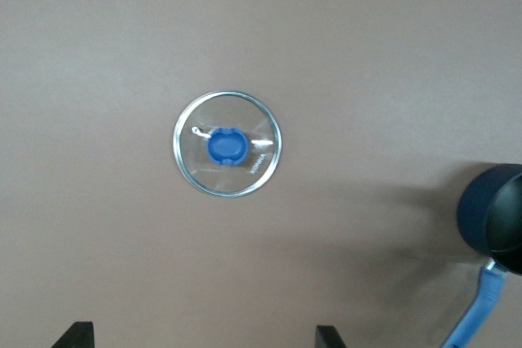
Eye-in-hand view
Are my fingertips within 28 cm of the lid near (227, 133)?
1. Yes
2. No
2. No
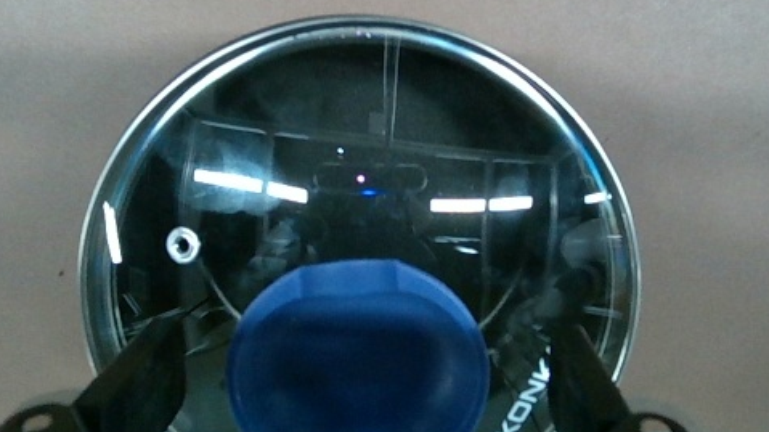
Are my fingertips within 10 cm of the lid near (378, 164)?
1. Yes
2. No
1. Yes
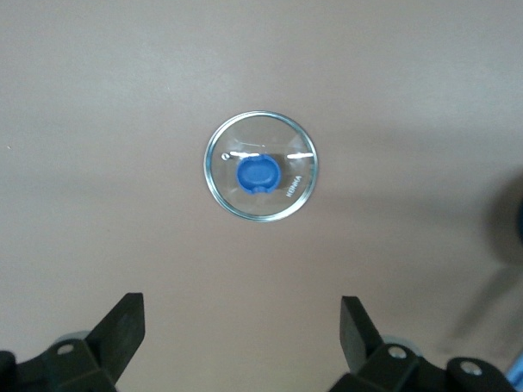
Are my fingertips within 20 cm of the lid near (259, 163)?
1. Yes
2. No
2. No
